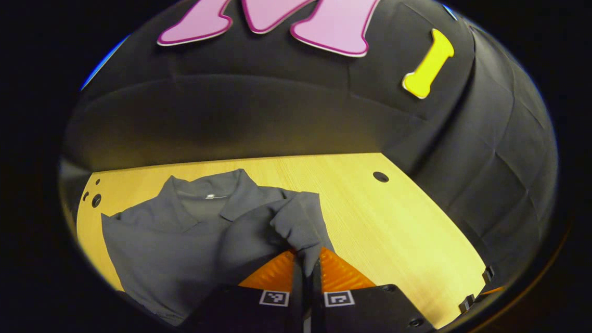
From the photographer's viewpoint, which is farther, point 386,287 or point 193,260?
point 193,260

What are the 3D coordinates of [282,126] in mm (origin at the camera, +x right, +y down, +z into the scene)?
(-30, -96, 346)

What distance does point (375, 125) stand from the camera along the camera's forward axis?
1.376 ft

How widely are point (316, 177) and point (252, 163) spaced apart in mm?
165

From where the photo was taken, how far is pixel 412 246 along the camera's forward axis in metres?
0.250

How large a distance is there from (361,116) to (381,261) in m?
0.369

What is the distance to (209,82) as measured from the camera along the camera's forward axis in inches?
8.36

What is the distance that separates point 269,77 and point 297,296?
0.307 meters

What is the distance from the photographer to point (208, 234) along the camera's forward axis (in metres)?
0.230

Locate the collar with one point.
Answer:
(210, 193)

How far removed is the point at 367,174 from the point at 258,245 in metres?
0.395

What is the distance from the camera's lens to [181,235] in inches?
8.18

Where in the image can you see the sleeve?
[296,225]

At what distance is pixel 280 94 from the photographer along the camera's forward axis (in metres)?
0.275

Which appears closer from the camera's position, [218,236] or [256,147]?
[218,236]

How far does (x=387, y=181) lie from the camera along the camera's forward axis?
1.448ft

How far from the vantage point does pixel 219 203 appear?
11.66 inches

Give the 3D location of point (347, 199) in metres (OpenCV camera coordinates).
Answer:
(0.118, 0.085, 0.361)

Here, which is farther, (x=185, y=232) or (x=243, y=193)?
(x=243, y=193)
